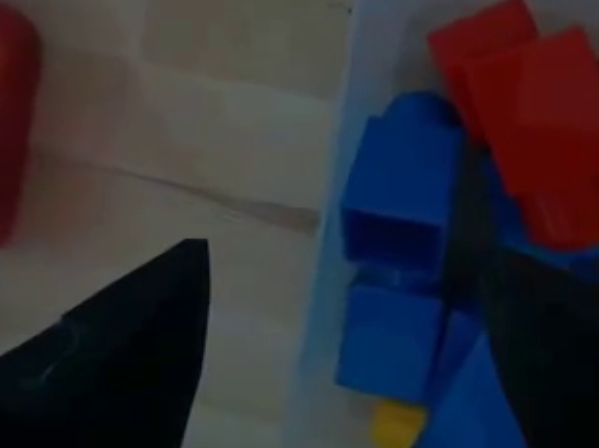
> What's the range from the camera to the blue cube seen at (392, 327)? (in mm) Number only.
210
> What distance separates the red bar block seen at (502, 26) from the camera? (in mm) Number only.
197
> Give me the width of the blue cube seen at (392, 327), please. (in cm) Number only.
2.9
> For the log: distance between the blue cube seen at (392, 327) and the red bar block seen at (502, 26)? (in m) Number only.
0.103
